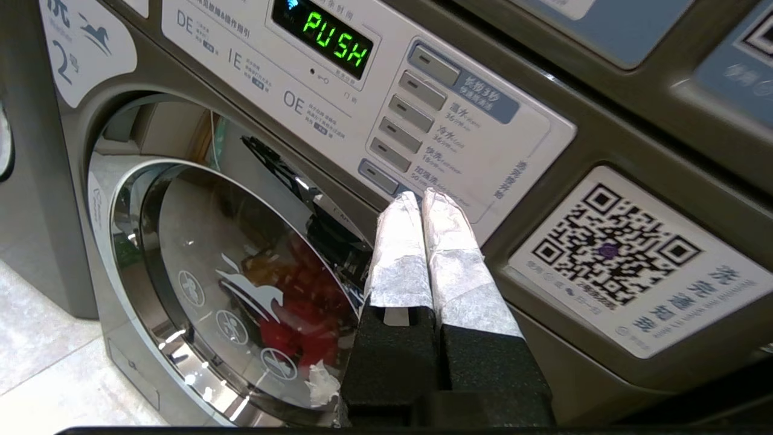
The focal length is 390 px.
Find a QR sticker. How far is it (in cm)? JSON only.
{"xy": [628, 259], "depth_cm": 20.8}
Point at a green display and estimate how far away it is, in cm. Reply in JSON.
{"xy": [329, 39], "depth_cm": 22.2}
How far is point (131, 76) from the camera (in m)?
0.34
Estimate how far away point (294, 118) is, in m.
0.26
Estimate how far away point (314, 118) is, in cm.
25.5
